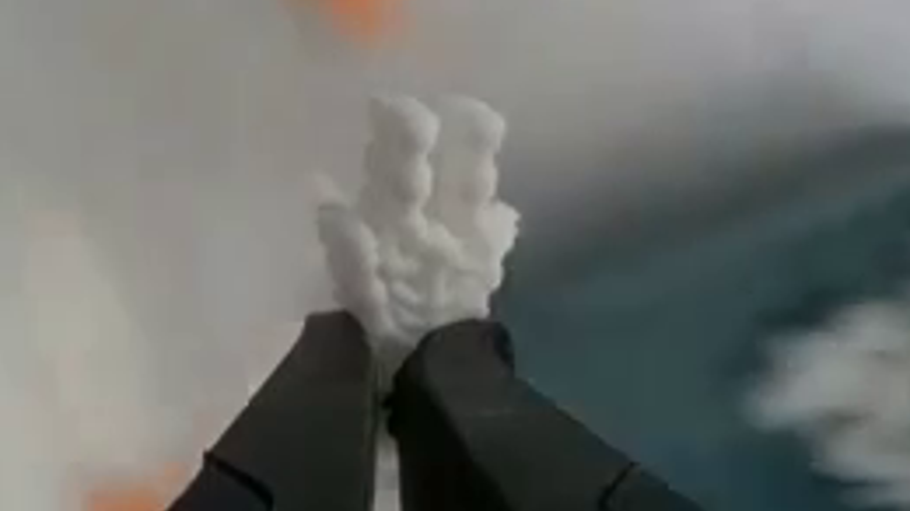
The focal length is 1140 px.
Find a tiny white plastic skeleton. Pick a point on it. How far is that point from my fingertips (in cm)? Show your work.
Where the fingertips would meet: at (406, 384), depth ≈ 10.9 cm
Tiny white plastic skeleton: at (418, 236), depth ≈ 10.4 cm
Forward = object depth − fingertip depth = 10.4 − 10.9 = -0.5 cm
Right of the fingertips ≈ 0.1 cm
Down from the fingertips ≈ -1.4 cm
Straight-line distance = √(forward² + right² + down²) = √((-0.5)² + 0.1² + (-1.4)²) = 1.5 cm
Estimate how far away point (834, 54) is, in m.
0.24
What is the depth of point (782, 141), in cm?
23.7
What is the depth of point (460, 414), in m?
0.08
